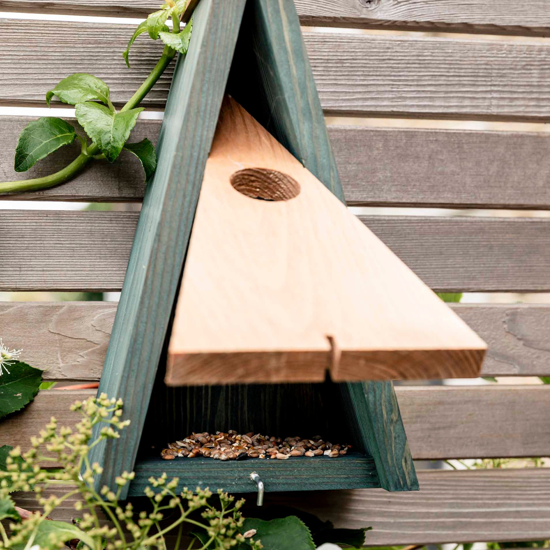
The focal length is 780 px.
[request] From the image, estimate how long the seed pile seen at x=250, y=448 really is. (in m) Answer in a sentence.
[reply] Measured end to end, the seed pile seen at x=250, y=448 is approximately 0.120 m.
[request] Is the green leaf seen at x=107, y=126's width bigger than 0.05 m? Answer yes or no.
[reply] No
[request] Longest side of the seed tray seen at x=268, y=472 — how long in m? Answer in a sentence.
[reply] Lengthwise, the seed tray seen at x=268, y=472 comes in at around 0.143 m.
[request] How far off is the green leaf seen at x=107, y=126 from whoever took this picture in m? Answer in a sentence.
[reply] The camera's distance to the green leaf seen at x=107, y=126 comes out to 0.525 m.
